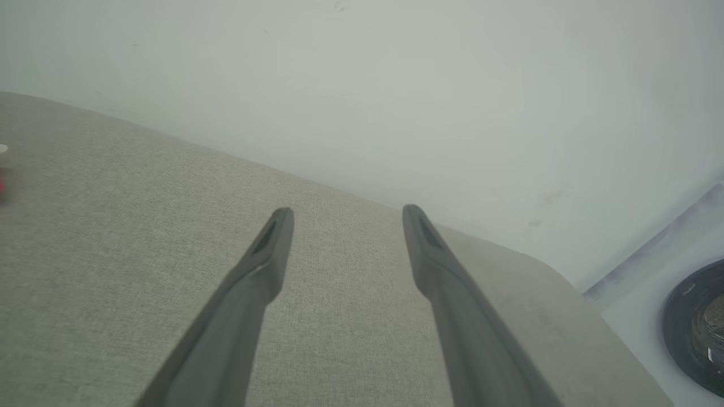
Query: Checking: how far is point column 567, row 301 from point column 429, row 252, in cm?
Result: around 60.3 cm
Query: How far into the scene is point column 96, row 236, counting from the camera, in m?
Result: around 0.212 m
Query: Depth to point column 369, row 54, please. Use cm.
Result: around 53.6 cm
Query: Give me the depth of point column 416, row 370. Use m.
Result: around 0.242 m
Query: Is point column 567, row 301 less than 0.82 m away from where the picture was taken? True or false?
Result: true
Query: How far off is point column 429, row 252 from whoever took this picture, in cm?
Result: around 8.2 cm
